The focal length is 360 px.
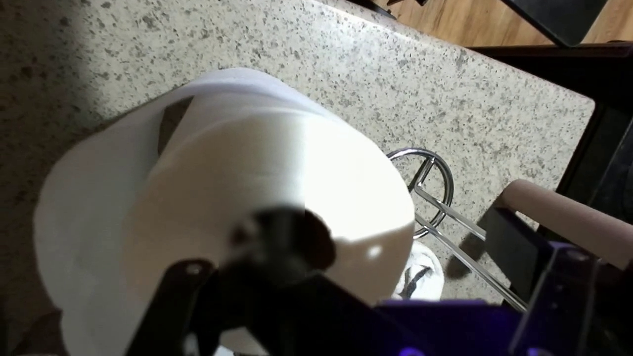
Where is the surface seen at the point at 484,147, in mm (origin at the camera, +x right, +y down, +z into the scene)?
(228, -43, 501)

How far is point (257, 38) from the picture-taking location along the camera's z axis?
1.273 ft

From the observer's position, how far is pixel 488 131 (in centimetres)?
49.5

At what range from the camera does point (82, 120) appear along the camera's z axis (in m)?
0.37

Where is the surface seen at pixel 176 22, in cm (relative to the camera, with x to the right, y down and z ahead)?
(-14.3, -15.7, 36.5)

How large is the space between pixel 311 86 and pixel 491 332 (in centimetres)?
36.4

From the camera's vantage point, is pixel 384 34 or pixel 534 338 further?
pixel 384 34

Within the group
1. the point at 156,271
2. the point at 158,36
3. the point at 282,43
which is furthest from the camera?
the point at 282,43

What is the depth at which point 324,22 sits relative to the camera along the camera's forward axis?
15.75 inches

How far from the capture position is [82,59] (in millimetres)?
355

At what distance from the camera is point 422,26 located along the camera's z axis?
4.329 feet

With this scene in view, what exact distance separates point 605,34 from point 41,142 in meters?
1.95

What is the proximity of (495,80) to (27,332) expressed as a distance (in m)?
0.65

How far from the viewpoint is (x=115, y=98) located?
0.37 m

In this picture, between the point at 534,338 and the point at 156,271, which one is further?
the point at 156,271

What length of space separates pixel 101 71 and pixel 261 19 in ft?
0.55

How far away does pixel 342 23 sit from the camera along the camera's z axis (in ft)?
1.33

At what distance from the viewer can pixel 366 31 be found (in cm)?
41.4

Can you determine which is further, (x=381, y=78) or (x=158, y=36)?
(x=381, y=78)

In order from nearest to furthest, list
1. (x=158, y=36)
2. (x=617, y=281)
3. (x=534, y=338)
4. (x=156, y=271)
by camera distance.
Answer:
(x=534, y=338) → (x=617, y=281) → (x=156, y=271) → (x=158, y=36)

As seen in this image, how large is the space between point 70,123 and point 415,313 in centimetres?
40.2

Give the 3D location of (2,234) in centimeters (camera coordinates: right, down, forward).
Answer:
(-33.7, 5.9, 38.6)

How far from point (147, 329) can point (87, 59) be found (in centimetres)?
36.4
